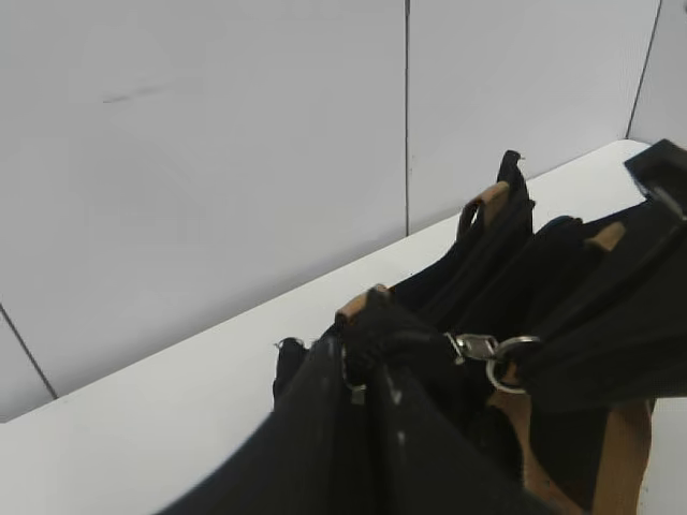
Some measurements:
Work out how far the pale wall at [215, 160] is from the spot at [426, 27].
About 9.6 inches.

